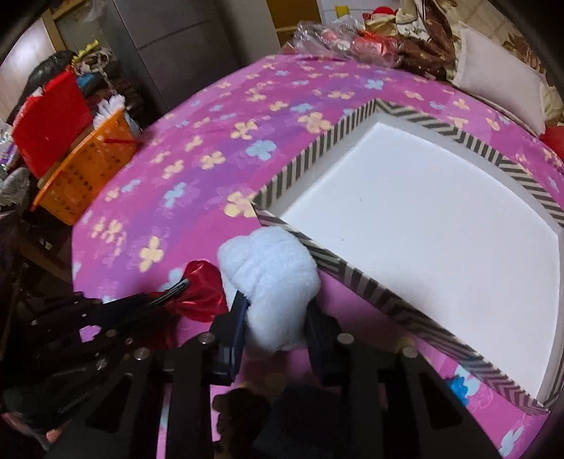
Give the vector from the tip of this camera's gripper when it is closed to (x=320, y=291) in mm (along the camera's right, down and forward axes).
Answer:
(33, -1, 17)

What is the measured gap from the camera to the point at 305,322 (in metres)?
0.105

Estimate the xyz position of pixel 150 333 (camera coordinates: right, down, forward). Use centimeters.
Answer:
(-8.7, 6.5, 12.6)

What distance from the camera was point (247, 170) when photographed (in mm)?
240

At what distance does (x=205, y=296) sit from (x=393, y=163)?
0.218 metres

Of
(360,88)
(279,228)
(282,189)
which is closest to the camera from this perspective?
(279,228)

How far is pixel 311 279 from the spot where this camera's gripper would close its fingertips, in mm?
32

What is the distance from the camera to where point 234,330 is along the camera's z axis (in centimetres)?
8.6

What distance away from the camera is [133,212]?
0.266 m

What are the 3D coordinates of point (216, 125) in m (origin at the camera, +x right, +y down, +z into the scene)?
(-0.100, -0.209, 0.341)

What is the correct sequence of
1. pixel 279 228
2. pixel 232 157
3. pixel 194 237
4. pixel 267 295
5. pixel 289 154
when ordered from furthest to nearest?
pixel 232 157 → pixel 289 154 → pixel 194 237 → pixel 279 228 → pixel 267 295

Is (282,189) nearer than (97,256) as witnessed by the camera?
Yes

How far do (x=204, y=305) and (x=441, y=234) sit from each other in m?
0.196

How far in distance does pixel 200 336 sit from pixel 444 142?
0.991ft

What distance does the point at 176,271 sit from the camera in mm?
188

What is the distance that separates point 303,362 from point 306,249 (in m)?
0.073

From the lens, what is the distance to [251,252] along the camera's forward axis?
0.399ft

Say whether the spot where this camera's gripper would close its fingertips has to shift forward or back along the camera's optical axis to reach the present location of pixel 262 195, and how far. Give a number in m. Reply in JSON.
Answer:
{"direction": "forward", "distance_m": 0.029}

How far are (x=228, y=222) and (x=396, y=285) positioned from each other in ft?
0.511

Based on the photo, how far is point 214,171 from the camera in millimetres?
258

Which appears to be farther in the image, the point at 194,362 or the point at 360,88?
the point at 360,88

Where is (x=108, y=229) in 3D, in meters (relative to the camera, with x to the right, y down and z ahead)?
(-0.255, -0.019, 0.266)

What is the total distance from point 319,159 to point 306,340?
156 mm

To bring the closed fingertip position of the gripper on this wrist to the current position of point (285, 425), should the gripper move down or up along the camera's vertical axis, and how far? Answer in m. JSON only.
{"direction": "down", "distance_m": 0.063}

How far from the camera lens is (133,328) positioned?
0.117 metres

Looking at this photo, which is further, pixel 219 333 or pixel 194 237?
pixel 194 237

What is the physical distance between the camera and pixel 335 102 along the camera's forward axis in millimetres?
296
